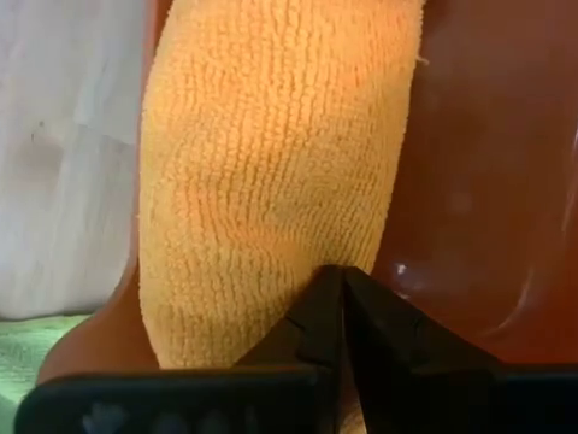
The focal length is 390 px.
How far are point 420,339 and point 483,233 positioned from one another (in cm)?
9.1

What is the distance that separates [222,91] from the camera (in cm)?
8.5

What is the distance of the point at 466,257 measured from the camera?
0.468ft

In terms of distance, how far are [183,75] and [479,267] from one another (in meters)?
0.12

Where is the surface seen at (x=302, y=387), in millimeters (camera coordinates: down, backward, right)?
(15, -34, 1)

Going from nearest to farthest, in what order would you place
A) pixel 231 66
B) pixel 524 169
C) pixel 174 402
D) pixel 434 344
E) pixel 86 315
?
pixel 174 402 < pixel 434 344 < pixel 231 66 < pixel 524 169 < pixel 86 315

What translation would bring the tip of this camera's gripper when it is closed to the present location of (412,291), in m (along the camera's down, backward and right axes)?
(0.010, -0.038, 0.030)

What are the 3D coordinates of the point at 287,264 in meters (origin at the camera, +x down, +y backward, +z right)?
(0.011, -0.093, 0.000)

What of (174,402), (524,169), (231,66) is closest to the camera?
(174,402)

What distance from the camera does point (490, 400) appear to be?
38 millimetres

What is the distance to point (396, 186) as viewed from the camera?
5.52 inches

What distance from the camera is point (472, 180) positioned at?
0.448 ft

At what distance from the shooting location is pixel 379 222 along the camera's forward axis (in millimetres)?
108

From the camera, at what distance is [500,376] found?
0.119 feet

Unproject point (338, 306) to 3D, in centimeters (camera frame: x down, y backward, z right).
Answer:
(1.8, -7.9, 1.0)

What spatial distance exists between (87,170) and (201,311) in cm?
10.5

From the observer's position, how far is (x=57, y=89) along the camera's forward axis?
0.16m

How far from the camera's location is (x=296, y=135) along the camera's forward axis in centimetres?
8.7

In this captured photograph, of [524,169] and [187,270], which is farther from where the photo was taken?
[524,169]

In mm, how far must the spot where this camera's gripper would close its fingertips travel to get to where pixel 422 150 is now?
59

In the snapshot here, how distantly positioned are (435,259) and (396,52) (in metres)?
0.08

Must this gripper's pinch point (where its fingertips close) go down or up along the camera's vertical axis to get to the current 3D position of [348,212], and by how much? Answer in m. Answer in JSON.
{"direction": "up", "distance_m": 0.019}

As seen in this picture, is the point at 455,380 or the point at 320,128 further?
the point at 320,128

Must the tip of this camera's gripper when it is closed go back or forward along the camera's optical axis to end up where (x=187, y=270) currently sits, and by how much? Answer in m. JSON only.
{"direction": "back", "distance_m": 0.020}

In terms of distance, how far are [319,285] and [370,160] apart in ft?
0.11

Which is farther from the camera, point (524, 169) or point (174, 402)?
point (524, 169)
